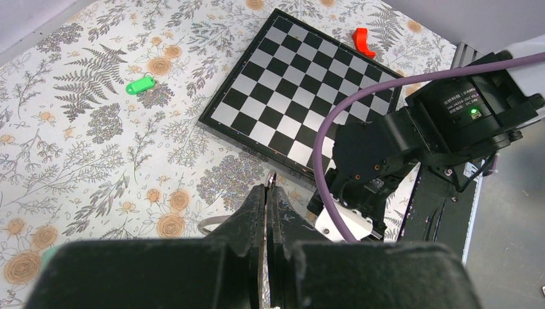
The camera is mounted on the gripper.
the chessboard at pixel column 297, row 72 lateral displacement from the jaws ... Right: 48 millimeters
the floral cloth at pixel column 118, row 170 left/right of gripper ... Left
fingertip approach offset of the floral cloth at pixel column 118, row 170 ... 171 millimeters
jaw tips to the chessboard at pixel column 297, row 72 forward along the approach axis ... 389 millimeters
